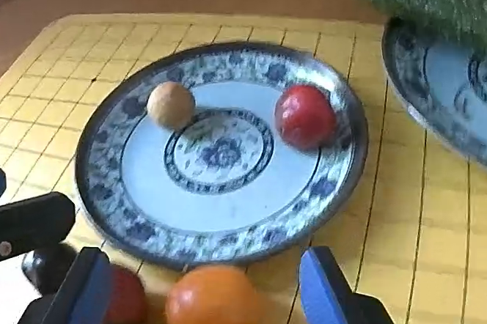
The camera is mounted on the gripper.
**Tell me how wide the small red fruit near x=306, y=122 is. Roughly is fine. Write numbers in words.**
three centimetres

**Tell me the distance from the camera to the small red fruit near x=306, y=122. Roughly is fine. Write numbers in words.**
twenty centimetres

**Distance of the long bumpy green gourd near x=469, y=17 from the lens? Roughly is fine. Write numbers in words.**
twenty centimetres

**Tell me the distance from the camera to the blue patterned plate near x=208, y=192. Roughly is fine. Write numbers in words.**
twenty-one centimetres

